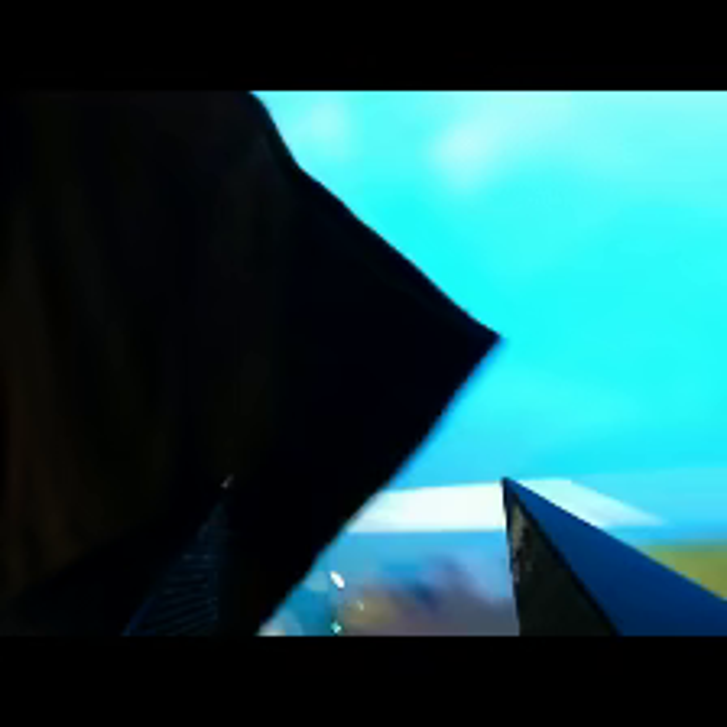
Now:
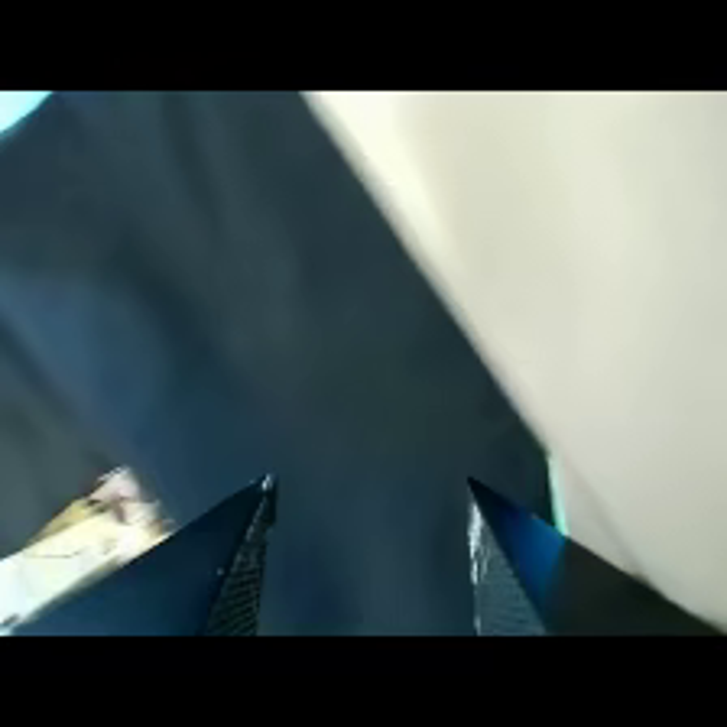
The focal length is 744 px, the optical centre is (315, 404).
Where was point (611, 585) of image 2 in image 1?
on the gripper
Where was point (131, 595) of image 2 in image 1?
on the gripper
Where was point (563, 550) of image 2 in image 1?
on the gripper
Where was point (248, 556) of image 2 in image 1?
on the gripper
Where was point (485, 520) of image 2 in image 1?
on the gripper
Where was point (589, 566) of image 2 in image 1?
on the gripper
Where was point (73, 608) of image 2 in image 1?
on the gripper
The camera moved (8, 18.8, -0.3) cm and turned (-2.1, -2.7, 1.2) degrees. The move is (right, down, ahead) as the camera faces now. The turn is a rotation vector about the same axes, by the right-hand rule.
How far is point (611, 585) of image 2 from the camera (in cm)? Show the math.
In image 1: it moves with the camera, so can't triangulate
Depth ≈ 11.4 cm
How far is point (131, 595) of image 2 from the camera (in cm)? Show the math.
In image 1: it moves with the camera, so can't triangulate
Depth ≈ 11.1 cm
